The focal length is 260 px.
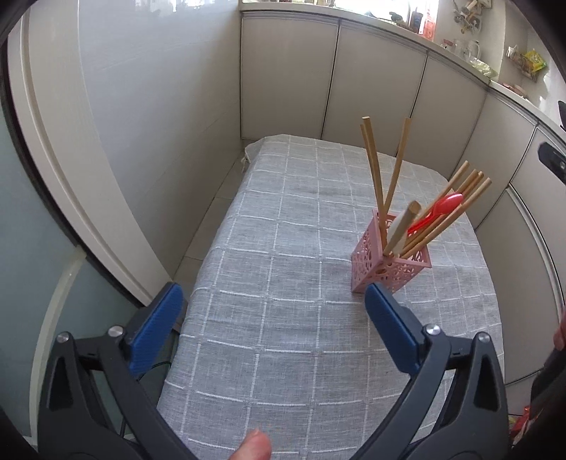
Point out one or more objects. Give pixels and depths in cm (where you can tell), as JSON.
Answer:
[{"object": "grey checked tablecloth", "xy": [283, 265], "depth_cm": 30.4}, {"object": "red plastic spoon", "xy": [440, 209], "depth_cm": 19.8}, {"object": "white tiled wall", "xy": [159, 124], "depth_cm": 40.1}, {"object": "pink lattice utensil holder", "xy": [385, 263], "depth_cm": 21.4}, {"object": "pale wooden-handled utensil", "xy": [402, 228]}]

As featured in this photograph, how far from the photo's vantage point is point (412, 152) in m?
0.88

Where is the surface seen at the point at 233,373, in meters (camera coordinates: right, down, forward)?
(-0.044, 0.171, 0.203)

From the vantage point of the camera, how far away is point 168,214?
1.727 feet

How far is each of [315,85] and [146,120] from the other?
689mm

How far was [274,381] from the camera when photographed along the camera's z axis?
0.656 ft

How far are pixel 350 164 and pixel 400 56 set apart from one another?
0.61m

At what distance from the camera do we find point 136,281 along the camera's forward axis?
0.25 m

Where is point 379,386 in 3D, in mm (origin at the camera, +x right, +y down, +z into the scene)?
(132, 204, 191)

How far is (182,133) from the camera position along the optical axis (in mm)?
508

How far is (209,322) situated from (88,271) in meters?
0.16

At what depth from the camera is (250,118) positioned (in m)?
0.92

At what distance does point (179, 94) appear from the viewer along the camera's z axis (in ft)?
1.43

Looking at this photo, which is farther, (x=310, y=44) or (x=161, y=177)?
(x=310, y=44)

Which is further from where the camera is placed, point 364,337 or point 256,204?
point 256,204

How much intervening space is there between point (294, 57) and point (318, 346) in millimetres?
919

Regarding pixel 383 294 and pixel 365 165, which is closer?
pixel 383 294

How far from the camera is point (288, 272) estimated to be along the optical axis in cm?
29.6
